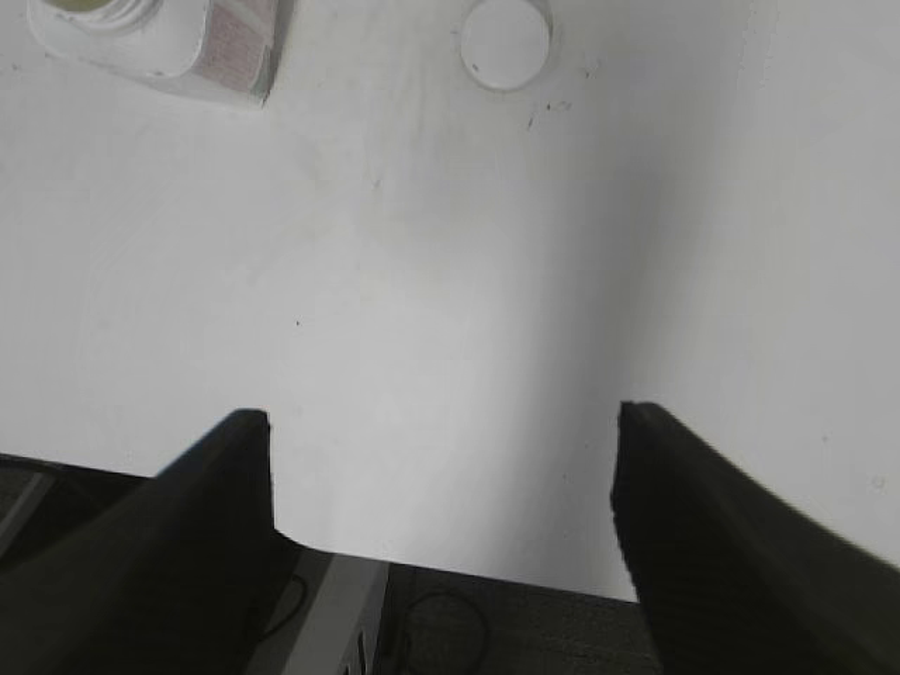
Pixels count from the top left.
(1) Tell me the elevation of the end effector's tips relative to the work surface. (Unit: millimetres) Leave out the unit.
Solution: 206
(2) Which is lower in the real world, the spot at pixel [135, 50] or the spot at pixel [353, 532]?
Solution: spot at pixel [353, 532]
